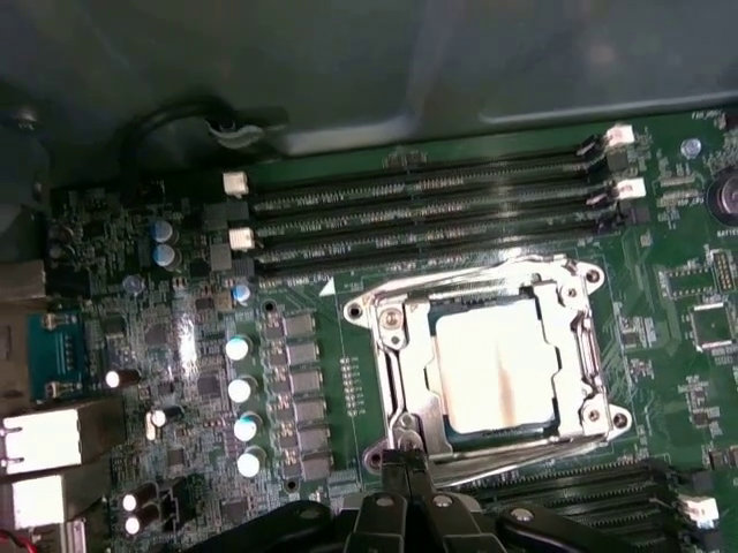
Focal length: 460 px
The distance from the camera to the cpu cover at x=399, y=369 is 6.6 in.
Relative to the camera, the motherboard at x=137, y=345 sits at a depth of 6.7 in.
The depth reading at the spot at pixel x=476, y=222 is 7.0 in.
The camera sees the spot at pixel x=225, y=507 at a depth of 6.5 in.
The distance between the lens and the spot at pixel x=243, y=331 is 6.8 in.
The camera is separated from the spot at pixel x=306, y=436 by 6.4 in.
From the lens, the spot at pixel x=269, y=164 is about 7.1 in away.
